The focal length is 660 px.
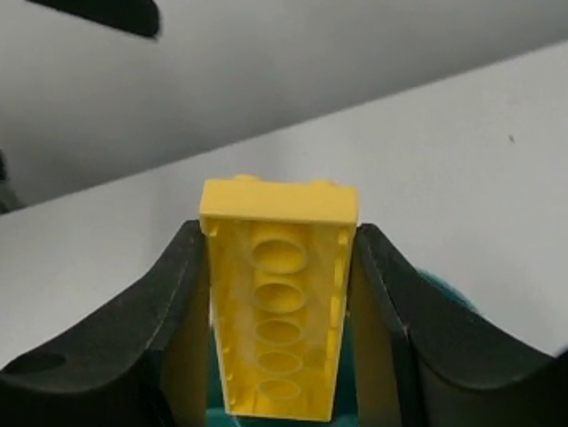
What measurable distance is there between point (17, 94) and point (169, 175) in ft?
0.618

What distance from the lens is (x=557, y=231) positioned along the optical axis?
15.55 inches

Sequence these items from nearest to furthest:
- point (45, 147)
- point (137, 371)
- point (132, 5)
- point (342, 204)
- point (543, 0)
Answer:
point (137, 371) < point (342, 204) < point (132, 5) < point (543, 0) < point (45, 147)

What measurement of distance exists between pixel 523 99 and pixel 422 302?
0.422 metres

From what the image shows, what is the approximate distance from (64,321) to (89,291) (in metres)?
0.027

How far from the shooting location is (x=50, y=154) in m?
0.674

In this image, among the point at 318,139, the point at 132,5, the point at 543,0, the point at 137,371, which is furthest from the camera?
the point at 543,0

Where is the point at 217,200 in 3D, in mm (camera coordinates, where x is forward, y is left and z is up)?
(131, 13, 3)

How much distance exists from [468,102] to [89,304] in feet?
1.055

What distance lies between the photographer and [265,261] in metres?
0.141

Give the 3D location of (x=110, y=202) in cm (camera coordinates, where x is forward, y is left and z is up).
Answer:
(56.0, 14.7, 1.0)

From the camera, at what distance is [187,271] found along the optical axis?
0.377ft

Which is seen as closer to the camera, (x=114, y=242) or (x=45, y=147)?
(x=114, y=242)

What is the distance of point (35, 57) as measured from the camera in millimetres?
594

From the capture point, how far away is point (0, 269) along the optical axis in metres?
0.551

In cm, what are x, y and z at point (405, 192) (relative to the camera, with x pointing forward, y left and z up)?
(45.6, -8.5, 1.5)

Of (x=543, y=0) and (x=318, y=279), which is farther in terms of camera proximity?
(x=543, y=0)

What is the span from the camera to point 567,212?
40.2 cm

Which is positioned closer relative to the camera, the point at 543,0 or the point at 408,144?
the point at 408,144

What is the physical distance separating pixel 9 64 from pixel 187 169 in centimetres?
20.5

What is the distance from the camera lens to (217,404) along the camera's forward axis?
294 millimetres

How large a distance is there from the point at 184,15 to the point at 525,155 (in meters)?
0.315

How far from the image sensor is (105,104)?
2.076 ft
